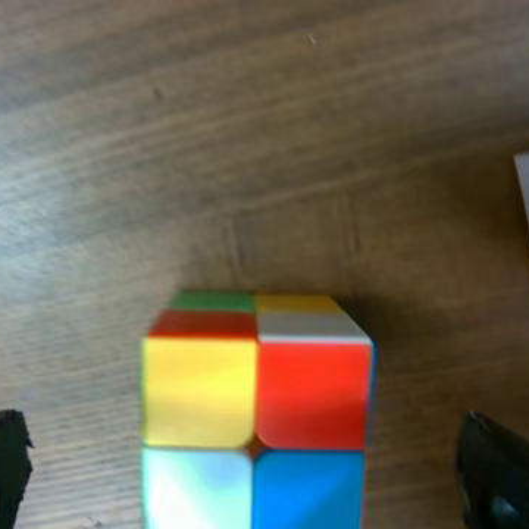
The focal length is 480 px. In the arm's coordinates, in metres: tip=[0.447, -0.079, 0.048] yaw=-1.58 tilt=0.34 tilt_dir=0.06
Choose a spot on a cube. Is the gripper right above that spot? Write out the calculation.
Cube: pixel (257, 390)
Where the gripper would land: (240, 413)
Offset right in the picture: about 0.004 m
Offset up in the picture: about 0.005 m
Picture right, in the arm's axes = (cos(yaw), sin(yaw)) = (cos(-1.58), sin(-1.58)) = (-0.009, -1.000)
Picture up, in the arm's axes = (-sin(yaw), cos(yaw)) = (1.000, -0.009)
Move = offset right * picture right + offset up * picture up = 0.004 * (-0.009, -1.000) + 0.005 * (1.000, -0.009) = (0.005, -0.004) m
Target = tip + move = (0.447, -0.079) + (0.005, -0.004) = (0.452, -0.083) m
Distance to move = sqrt(0.005^2 + (-0.004)^2) = 0.006 m
Lined up (within 0.02 m)? 0.006 < 0.02, so yes
